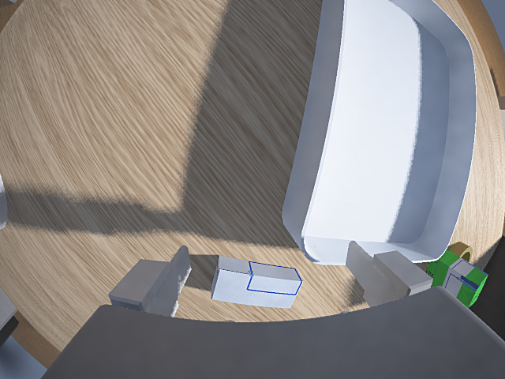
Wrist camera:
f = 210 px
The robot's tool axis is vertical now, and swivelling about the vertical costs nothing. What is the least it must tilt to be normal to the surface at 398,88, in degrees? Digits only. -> 0
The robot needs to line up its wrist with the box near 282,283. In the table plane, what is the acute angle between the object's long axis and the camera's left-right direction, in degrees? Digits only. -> 16
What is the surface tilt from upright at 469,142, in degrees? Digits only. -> 0
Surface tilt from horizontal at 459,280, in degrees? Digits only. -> 90
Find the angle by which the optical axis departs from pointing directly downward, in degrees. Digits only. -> 15
